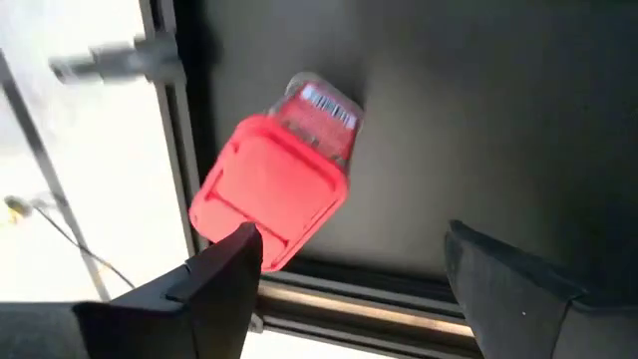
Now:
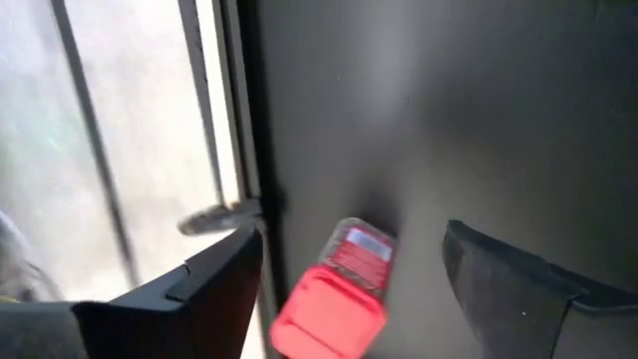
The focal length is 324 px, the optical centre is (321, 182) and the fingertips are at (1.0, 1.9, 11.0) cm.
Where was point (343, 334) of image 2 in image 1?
[288, 211]
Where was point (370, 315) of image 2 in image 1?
[327, 185]
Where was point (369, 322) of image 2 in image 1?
[326, 195]
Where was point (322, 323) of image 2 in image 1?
[261, 198]
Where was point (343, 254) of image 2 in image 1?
[296, 109]
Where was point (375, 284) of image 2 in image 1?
[336, 152]
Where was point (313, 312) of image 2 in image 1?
[246, 182]
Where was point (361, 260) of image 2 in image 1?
[319, 122]
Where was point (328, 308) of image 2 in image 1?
[270, 177]
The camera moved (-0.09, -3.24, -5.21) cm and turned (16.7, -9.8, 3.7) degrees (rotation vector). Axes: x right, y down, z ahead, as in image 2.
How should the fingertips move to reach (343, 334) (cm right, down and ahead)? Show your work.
In image 1: (288, 211)
Lens distortion: small
With the camera's turn undone = (288, 211) rotated by (-16.7, 9.8, -3.7) degrees = (349, 312)
Shift in y = 312 - 334 = -22 px
Pixels from centre = 312 - 182 = 130 px
Depth = (focal length * move down - pixels from centre * move ahead) / shift = (324 * (-3.24) - 130 * (-5.21)) / (-22) = (-1049.76 - (-677.3)) / (-22) = -372.46 / (-22) = 16.9 cm
Right of the camera = (x - centre x) * depth / focal length = (343 - 321) * 16.9 / 324 = 1.1 cm
Down from the camera = (y - centre y) * depth / focal length = (334 - 182) * 16.9 / 324 = 7.9 cm
From the fingertips = (right, down, depth) - fingertips = (1.1, 7.9, 16.9) - (1.0, 1.9, 11.0) = (0.1, 6.0, 5.9) cm
Would the fingertips close on that exact spot? no
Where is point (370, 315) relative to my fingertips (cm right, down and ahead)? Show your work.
In image 1: (327, 185)
Lens distortion: small
With the camera's turn undone = (327, 185) rotated by (-16.7, 9.8, -3.7) degrees = (389, 281)
Shift in y = 281 - 315 = -34 px
Pixels from centre = 281 - 182 = 99 px
Depth = (focal length * move down - pixels from centre * move ahead) / shift = (324 * (-3.24) - 99 * (-5.21)) / (-34) = (-1049.76 - (-515.79)) / (-34) = -533.97 / (-34) = 15.7 cm
Right of the camera = (x - centre x) * depth / focal length = (370 - 321) * 15.7 / 324 = 2.4 cm
Down from the camera = (y - centre y) * depth / focal length = (315 - 182) * 15.7 / 324 = 6.4 cm
From the fingertips = (right, down, depth) - fingertips = (2.4, 6.4, 15.7) - (1.0, 1.9, 11.0) = (1.4, 4.5, 4.7) cm
Would the fingertips close on that exact spot? no
